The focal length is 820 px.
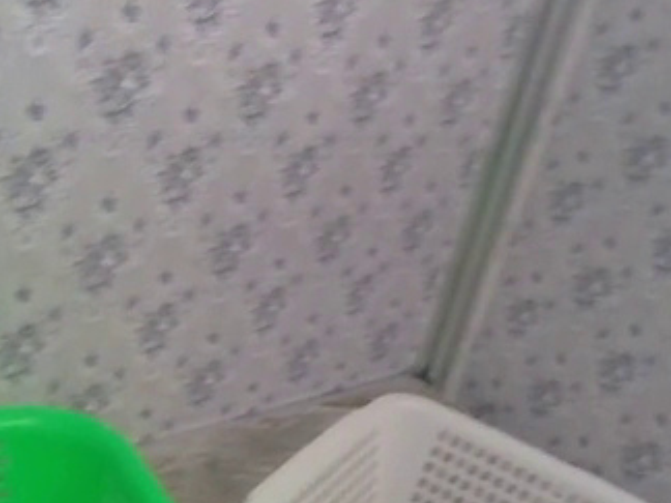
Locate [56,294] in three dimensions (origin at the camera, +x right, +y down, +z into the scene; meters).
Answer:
(-0.200, 0.031, 0.576)

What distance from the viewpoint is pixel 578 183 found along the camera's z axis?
0.807 metres

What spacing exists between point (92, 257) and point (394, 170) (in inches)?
11.89

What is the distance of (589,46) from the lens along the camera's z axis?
792 mm

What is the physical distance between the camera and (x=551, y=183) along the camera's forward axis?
830 mm

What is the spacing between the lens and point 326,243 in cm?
74.5

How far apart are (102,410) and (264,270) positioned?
0.594 ft

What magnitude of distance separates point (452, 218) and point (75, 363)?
42.1 centimetres

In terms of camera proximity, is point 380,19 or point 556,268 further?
point 556,268

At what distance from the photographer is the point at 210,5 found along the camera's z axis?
22.32 inches

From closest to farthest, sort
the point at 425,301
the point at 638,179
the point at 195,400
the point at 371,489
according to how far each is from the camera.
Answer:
the point at 371,489, the point at 195,400, the point at 638,179, the point at 425,301

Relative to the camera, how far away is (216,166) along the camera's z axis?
24.64 inches

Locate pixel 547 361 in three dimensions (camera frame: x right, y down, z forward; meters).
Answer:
(0.219, 0.114, 0.843)

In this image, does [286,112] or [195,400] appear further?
[195,400]

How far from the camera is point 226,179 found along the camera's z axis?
63.8cm

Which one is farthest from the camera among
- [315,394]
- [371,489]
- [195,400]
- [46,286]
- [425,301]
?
[425,301]

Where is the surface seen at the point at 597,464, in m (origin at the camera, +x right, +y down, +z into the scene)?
(0.264, 0.215, 0.809)

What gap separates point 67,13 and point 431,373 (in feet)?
1.892

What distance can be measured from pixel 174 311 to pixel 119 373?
0.222ft

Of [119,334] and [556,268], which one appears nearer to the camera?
[119,334]

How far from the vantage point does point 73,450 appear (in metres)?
0.507

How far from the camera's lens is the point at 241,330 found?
28.26 inches

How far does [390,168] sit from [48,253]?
329mm
